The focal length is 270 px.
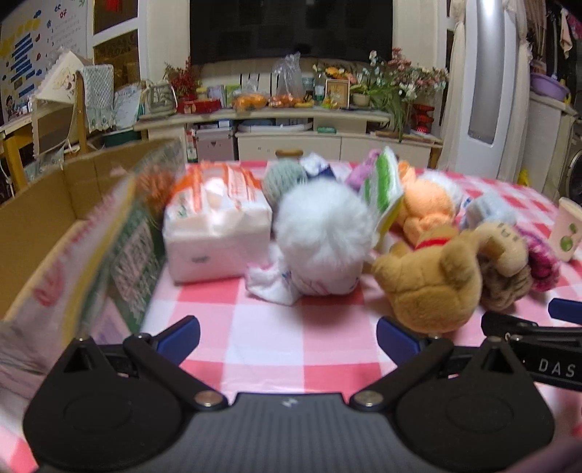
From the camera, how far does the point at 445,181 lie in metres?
0.313

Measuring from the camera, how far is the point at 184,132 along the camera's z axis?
1300 mm

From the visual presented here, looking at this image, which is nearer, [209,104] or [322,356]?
[322,356]

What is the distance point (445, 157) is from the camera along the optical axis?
1.324 meters

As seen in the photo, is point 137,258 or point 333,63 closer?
point 137,258

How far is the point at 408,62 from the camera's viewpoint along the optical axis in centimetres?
122.7

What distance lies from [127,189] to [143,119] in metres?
1.525

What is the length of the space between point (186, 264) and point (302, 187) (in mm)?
118

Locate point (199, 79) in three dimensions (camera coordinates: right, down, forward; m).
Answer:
(-0.561, -1.083, 1.349)

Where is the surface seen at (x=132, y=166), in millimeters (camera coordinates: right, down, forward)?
(-217, -121, 314)

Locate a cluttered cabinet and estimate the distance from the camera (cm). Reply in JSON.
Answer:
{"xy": [262, 120], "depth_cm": 132.7}

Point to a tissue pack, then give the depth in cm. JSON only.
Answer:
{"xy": [216, 226], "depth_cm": 21.0}

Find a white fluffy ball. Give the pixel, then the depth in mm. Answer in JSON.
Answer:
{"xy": [324, 233], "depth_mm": 171}

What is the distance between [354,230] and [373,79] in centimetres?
158.1

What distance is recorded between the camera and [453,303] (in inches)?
6.45

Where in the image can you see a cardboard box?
(40,226)

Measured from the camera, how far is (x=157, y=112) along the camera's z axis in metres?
1.284

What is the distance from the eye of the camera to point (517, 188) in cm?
48.8

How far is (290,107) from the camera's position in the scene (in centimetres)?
126.3

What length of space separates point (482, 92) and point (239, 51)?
1.391 metres

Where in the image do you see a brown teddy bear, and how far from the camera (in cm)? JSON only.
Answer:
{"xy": [429, 280], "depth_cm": 17.3}

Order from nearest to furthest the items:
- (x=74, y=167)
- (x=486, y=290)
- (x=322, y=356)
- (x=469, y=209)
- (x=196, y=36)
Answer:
(x=322, y=356), (x=486, y=290), (x=469, y=209), (x=74, y=167), (x=196, y=36)
